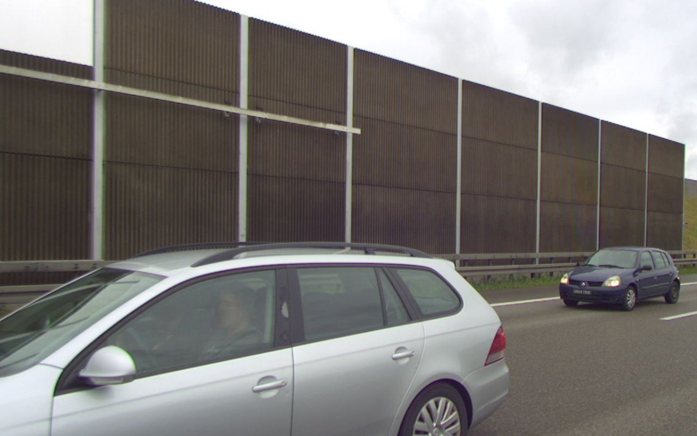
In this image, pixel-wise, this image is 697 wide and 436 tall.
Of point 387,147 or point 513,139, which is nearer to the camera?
point 387,147

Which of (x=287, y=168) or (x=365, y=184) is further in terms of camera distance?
(x=365, y=184)

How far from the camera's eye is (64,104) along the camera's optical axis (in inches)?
487

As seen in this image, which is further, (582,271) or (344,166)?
(344,166)

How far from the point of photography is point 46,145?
12.2 m

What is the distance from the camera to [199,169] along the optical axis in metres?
14.1

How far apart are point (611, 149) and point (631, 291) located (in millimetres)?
16464

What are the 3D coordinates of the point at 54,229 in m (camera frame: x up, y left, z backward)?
(-0.23, 6.19, -12.19)

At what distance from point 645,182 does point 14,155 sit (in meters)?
28.0

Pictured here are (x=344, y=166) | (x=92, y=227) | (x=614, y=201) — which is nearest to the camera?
(x=92, y=227)

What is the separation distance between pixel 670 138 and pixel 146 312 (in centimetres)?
3319

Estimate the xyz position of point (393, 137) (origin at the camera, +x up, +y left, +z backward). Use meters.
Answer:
(2.47, -1.48, -18.03)

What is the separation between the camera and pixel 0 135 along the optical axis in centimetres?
1175

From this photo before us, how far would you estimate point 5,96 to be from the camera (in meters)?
11.7

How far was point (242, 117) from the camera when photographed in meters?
14.9

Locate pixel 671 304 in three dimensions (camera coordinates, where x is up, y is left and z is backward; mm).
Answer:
(-1962, -7684, -12885)

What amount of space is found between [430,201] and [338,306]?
47.7ft

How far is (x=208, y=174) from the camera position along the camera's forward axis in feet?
46.8

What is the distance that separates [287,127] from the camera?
15734 mm

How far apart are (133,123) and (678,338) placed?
1180cm

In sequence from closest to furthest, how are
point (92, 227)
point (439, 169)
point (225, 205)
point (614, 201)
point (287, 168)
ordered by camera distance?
point (92, 227), point (225, 205), point (287, 168), point (439, 169), point (614, 201)

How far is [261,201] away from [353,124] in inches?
153

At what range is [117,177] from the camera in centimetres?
1300
